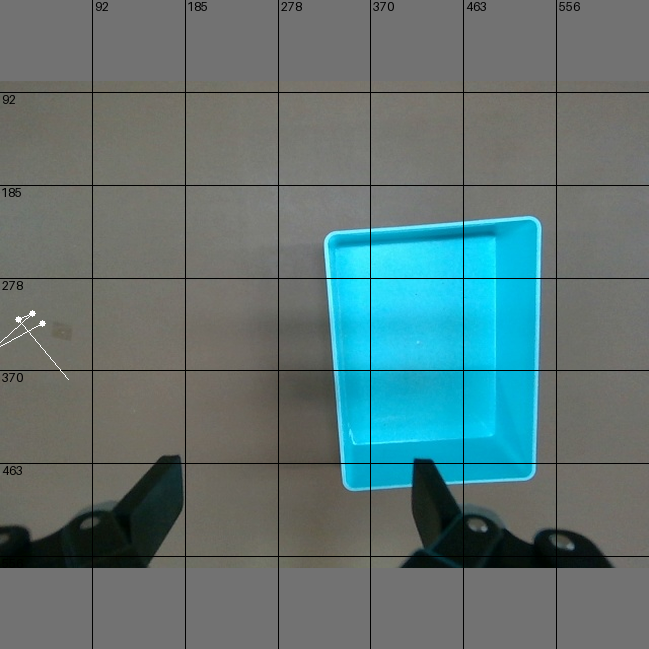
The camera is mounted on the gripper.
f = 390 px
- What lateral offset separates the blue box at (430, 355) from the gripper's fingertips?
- right 162mm
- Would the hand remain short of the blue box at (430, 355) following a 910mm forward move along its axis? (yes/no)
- no
